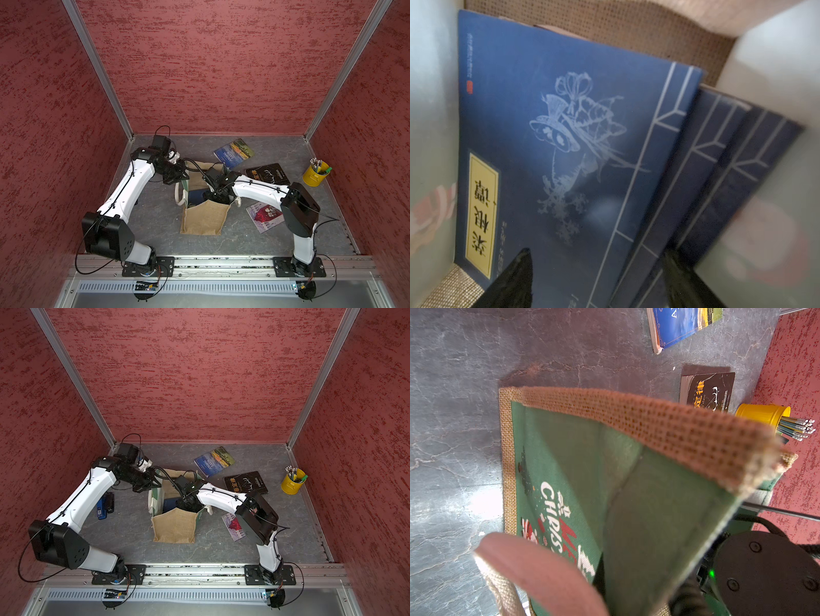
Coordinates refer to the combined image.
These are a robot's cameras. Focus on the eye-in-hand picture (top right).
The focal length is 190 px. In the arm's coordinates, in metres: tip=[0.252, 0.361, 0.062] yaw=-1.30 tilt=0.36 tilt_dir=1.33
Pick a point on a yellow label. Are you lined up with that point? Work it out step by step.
Yellow label: at (482, 215)
Going straight down, the gripper lands at: (601, 247)
Offset right in the picture ≈ -0.099 m
Offset up in the picture ≈ -0.011 m, after correcting for the viewing angle (in raw pixels, the point is above the landing spot)
Picture right, in the arm's axes = (cos(yaw), sin(yaw)) = (cos(-1.30), sin(-1.30)) = (0.267, -0.964)
Picture up, in the arm's axes = (-sin(yaw), cos(yaw)) = (0.964, 0.267)
Move = offset right * picture right + offset up * picture up = -0.099 * (0.267, -0.964) + (-0.011) * (0.964, 0.267) = (-0.037, 0.092) m
New position = tip + move = (0.252, 0.361) + (-0.037, 0.092) = (0.215, 0.453) m
Length of the move = sqrt((-0.037)^2 + 0.092^2) = 0.099 m
Lined up (within 0.02 m)? 0.099 >= 0.02, so no
